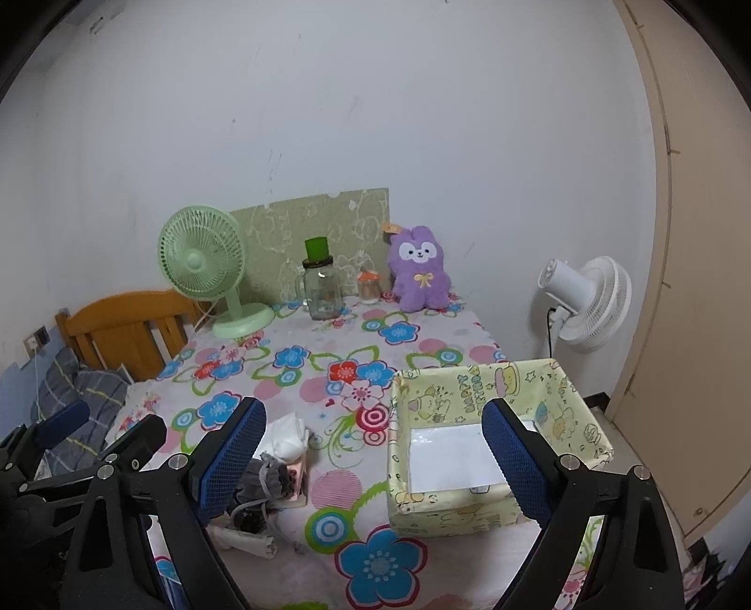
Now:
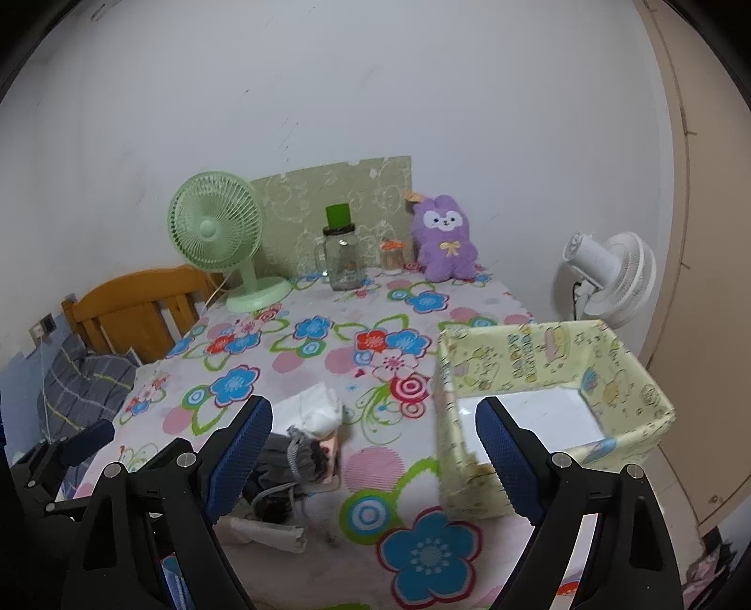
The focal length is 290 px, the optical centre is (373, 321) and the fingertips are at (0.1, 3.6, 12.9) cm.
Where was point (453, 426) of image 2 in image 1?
[391, 460]
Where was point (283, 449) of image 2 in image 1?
[256, 471]
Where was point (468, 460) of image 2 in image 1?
[400, 488]
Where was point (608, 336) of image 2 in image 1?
[558, 374]
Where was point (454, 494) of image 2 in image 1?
[392, 515]
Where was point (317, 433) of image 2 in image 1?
[285, 458]
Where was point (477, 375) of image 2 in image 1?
[430, 410]
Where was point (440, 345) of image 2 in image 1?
[393, 385]
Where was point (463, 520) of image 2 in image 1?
[410, 537]
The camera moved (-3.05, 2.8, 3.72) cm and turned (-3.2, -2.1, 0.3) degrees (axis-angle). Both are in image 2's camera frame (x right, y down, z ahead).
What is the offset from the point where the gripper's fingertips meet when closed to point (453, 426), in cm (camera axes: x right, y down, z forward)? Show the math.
Same point in image 1: (391, 460)
Lens distortion: too large to triangulate
Depth ≈ 17.5 cm
Right of the camera ≈ 5.2 cm
Down from the camera ≈ 6.8 cm
Offset = (right, down, depth) − fingertips = (5.2, 6.8, 17.5) − (0.1, 3.6, 12.9) = (5.1, 3.2, 4.6) cm
Between the fingers? no
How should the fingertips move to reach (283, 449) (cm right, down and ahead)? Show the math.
Same point in image 1: (256, 471)
Lens distortion: too large to triangulate
Depth ≈ 20.6 cm
Right of the camera ≈ -7.1 cm
Down from the camera ≈ 10.1 cm
Offset = (right, down, depth) − fingertips = (-7.1, 10.1, 20.6) − (0.1, 3.6, 12.9) = (-7.2, 6.5, 7.7) cm
Between the fingers? no
